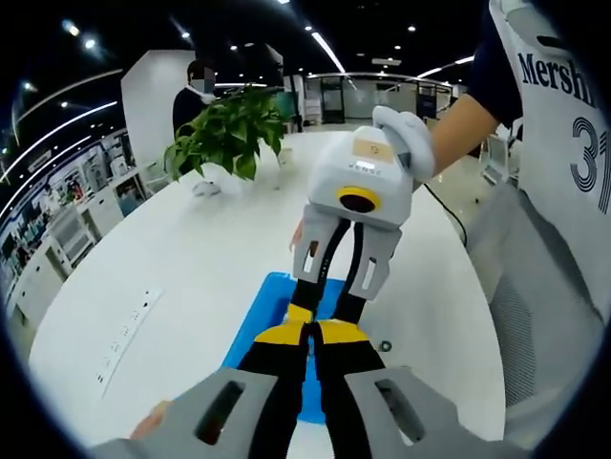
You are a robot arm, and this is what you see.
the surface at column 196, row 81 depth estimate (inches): 37.5
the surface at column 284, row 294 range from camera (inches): 11.0
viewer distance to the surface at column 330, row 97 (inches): 214.6
